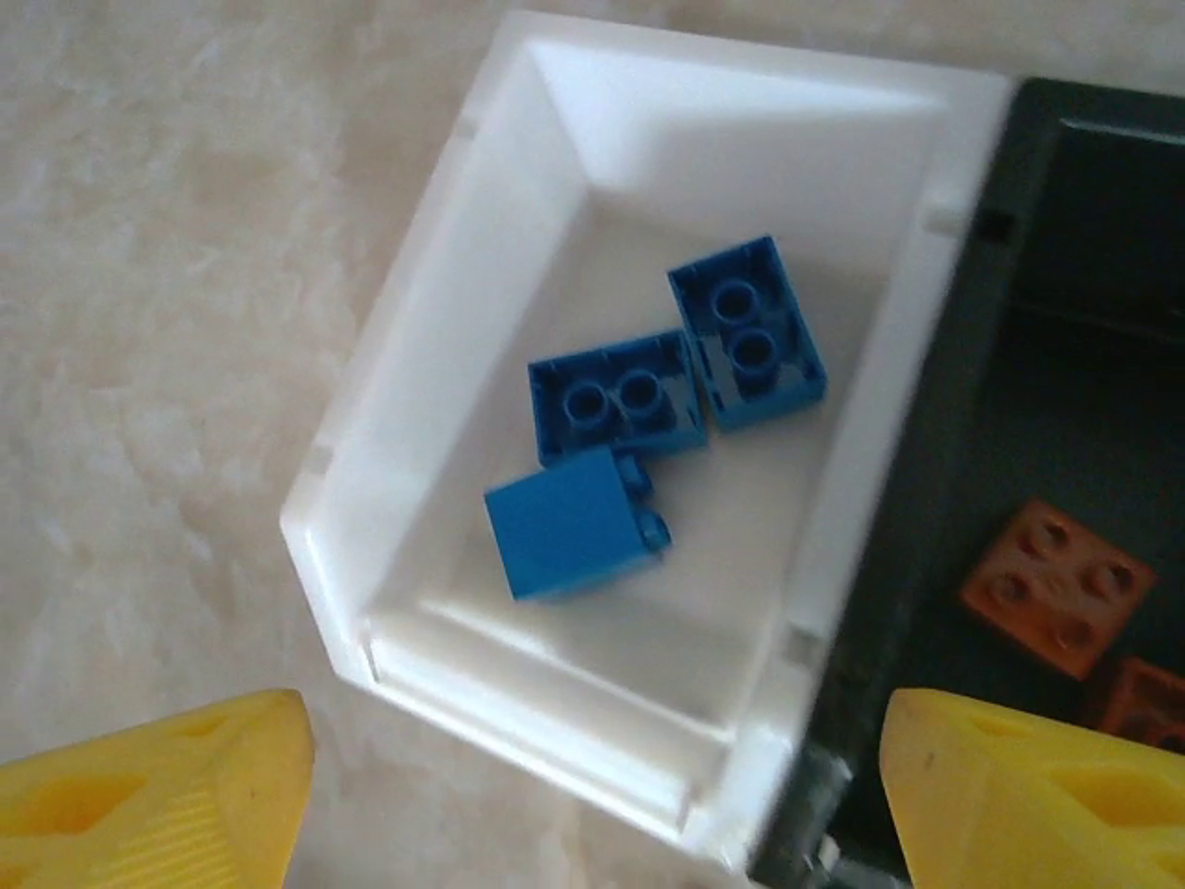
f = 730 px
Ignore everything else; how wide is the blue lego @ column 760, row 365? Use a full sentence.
The blue lego @ column 760, row 365 is roughly 31 millimeters across.

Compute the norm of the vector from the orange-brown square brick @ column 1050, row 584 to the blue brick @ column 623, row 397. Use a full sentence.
The segment joining the orange-brown square brick @ column 1050, row 584 and the blue brick @ column 623, row 397 has a length of 119 millimeters.

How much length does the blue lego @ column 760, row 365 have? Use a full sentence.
The actual length of the blue lego @ column 760, row 365 is close to 49 millimeters.

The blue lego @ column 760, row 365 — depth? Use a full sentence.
The distance between the lens and the blue lego @ column 760, row 365 is 206 millimeters.

